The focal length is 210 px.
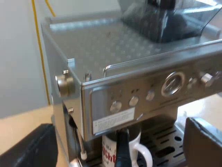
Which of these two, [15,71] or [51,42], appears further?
[15,71]

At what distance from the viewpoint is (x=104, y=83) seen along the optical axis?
0.869ft

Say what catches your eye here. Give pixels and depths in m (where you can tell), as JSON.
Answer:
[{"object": "bean hopper", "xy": [166, 17], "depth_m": 0.340}, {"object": "espresso machine", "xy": [139, 94], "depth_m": 0.307}, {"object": "drip tray", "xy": [166, 139], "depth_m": 0.539}, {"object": "mug", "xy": [114, 153]}]

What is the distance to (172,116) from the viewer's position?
1.920 feet

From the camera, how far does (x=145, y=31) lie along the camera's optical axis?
0.38m

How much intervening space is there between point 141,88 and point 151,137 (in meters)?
0.28

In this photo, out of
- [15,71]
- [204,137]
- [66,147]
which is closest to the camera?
[204,137]

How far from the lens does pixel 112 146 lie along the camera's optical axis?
0.41 metres

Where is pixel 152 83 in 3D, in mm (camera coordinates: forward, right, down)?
(309, 56, -8)

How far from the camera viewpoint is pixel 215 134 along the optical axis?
0.09 metres

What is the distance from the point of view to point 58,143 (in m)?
0.57

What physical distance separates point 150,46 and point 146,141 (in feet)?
0.89

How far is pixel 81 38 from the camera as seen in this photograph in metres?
0.37

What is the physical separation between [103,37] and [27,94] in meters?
0.45

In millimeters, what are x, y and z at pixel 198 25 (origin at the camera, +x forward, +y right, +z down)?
(376, 149, -112)

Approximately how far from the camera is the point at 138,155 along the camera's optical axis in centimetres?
49.4

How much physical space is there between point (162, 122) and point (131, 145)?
0.20m
